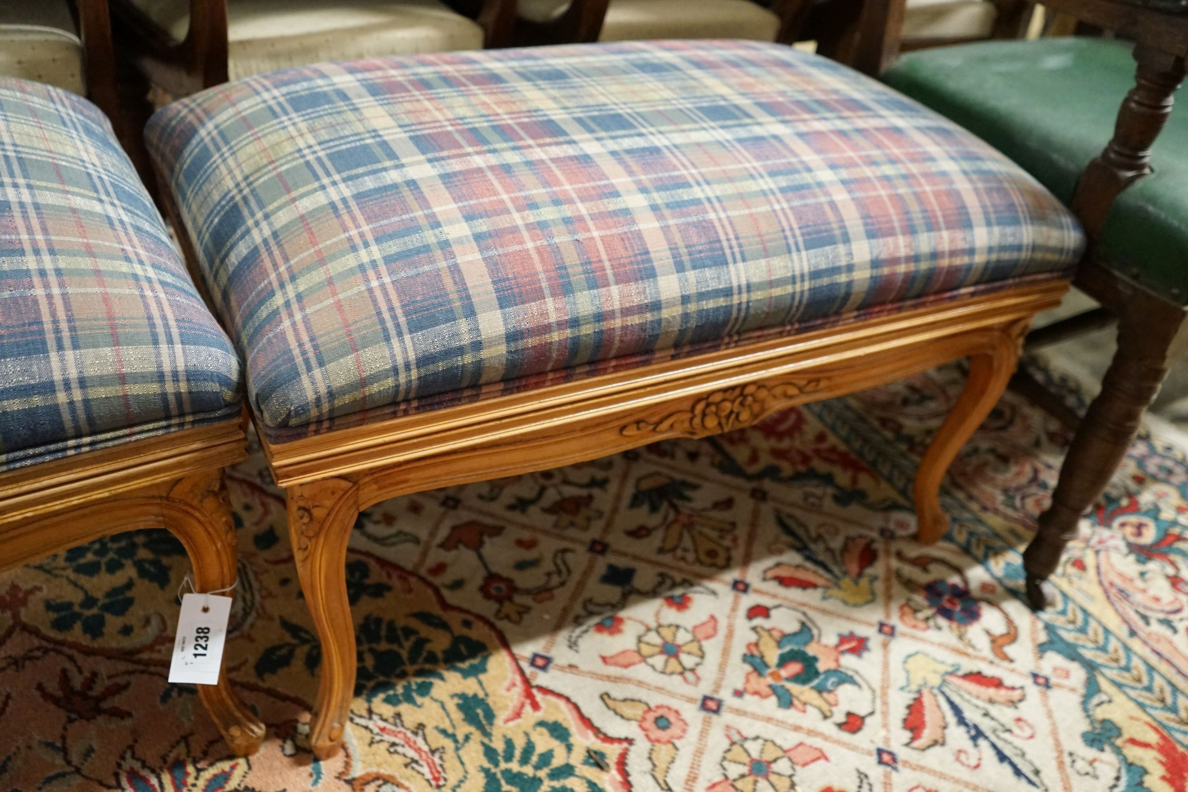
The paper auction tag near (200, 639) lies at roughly 1.23 m from the camera.
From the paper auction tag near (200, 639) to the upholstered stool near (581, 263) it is 0.50 m.
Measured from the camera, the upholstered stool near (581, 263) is 1.23 m away.
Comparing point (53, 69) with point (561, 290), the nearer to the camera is point (561, 290).
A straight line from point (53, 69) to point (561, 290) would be 0.76 m long.
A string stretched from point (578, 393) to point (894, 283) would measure 0.36 m.
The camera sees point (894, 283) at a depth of 1.36 m.
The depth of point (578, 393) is 1.27 m.
